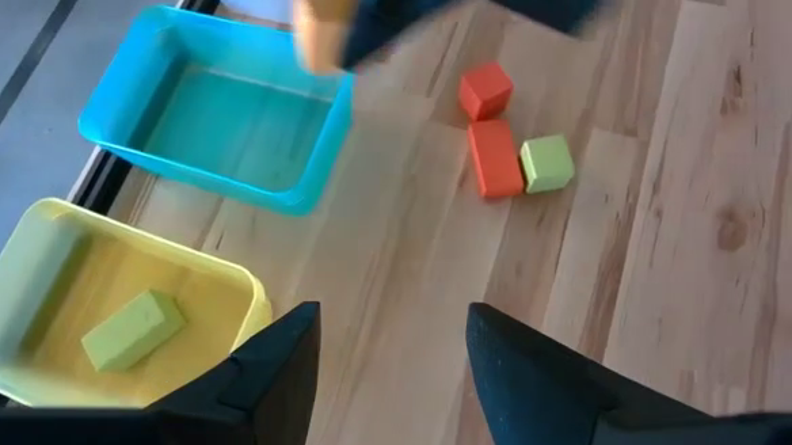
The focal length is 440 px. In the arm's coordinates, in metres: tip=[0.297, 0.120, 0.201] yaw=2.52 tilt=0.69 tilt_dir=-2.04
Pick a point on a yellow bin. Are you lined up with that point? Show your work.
Yellow bin: at (79, 262)
Going straight down, the gripper lands at: (414, 371)
Error right in the picture ≈ -0.267 m
Error up in the picture ≈ 0.086 m
Picture right, in the arm's axes = (cos(yaw), sin(yaw)) = (cos(2.52), sin(2.52)) = (-0.813, 0.582)
Picture up, in the arm's axes = (-sin(yaw), cos(yaw)) = (-0.582, -0.813)
Move = error right * picture right + error up * picture up = -0.267 * (-0.813, 0.582) + 0.086 * (-0.582, -0.813) = (0.167, -0.225) m
Target = tip + move = (0.297, 0.120) + (0.167, -0.225) = (0.464, -0.105) m
Distance to move = sqrt(0.167^2 + (-0.225)^2) = 0.280 m
Lined up (within 0.02 m)? 0.280 >= 0.02, so no
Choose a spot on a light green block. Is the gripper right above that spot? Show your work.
Light green block: at (136, 330)
Going straight down, the gripper lands at: (414, 371)
Error right in the picture ≈ -0.194 m
Error up in the picture ≈ 0.027 m
Picture right, in the arm's axes = (cos(yaw), sin(yaw)) = (cos(2.52), sin(2.52)) = (-0.813, 0.582)
Picture up, in the arm's axes = (-sin(yaw), cos(yaw)) = (-0.582, -0.813)
Move = error right * picture right + error up * picture up = -0.194 * (-0.813, 0.582) + 0.027 * (-0.582, -0.813) = (0.142, -0.135) m
Target = tip + move = (0.297, 0.120) + (0.142, -0.135) = (0.439, -0.015) m
Distance to move = sqrt(0.142^2 + (-0.135)^2) = 0.196 m
Lined up (within 0.02 m)? 0.196 >= 0.02, so no
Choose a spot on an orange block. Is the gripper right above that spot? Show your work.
Orange block: at (491, 141)
Going straight down, the gripper lands at: (414, 371)
Error right in the picture ≈ 0.066 m
Error up in the picture ≈ 0.169 m
Picture right, in the arm's axes = (cos(yaw), sin(yaw)) = (cos(2.52), sin(2.52)) = (-0.813, 0.582)
Picture up, in the arm's axes = (-sin(yaw), cos(yaw)) = (-0.582, -0.813)
Move = error right * picture right + error up * picture up = 0.066 * (-0.813, 0.582) + 0.169 * (-0.582, -0.813) = (-0.152, -0.099) m
Target = tip + move = (0.297, 0.120) + (-0.152, -0.099) = (0.145, 0.021) m
Distance to move = sqrt((-0.152)^2 + (-0.099)^2) = 0.181 m
Lined up (within 0.02 m)? 0.181 >= 0.02, so no
